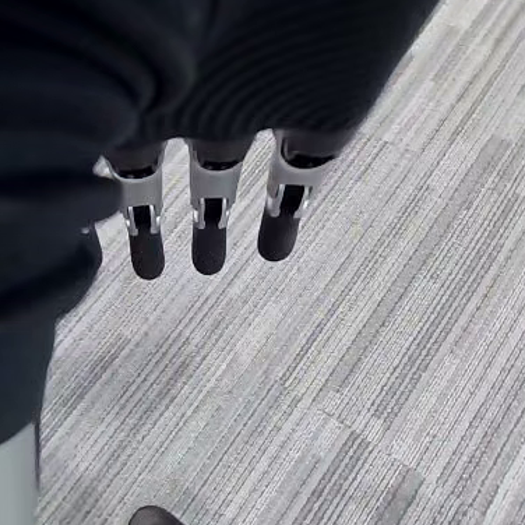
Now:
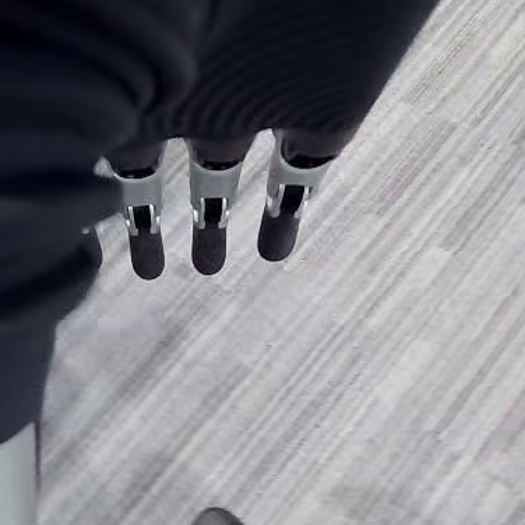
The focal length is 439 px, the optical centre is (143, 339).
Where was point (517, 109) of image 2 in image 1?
hidden
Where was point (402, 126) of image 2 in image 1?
hidden
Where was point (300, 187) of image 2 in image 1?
on the gripper
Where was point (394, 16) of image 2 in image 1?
on the gripper
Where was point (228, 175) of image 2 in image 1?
on the gripper
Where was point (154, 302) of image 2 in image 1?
hidden
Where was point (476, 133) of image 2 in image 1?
hidden
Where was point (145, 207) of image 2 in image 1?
on the gripper
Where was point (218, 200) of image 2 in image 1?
on the gripper
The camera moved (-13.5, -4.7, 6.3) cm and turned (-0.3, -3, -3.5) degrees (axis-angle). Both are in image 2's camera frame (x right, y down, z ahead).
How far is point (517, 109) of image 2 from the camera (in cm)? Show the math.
In image 1: hidden, so can't triangulate
Depth ≈ 66.9 cm
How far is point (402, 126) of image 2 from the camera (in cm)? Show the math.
In image 1: hidden, so can't triangulate
Depth ≈ 69.8 cm
